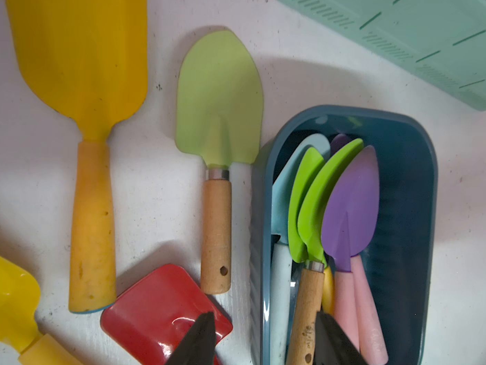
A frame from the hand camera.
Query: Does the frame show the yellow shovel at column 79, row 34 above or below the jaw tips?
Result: Above
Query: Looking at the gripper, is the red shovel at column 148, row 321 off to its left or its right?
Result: Left
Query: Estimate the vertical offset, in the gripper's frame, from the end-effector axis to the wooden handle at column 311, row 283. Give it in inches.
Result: 2.8 inches down
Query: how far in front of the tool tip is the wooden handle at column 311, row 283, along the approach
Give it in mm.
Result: 89 millimeters
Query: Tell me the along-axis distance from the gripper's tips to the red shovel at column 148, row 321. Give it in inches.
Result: 2.2 inches
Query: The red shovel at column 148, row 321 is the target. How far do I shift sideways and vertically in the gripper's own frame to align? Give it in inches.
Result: 3.5 inches to the left, 2.9 inches down
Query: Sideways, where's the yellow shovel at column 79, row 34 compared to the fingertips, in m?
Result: 0.116 meters to the left
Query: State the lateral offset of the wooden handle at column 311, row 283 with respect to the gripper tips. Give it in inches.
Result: 1.7 inches to the right
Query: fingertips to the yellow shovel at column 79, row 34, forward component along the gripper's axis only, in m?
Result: 0.111 meters
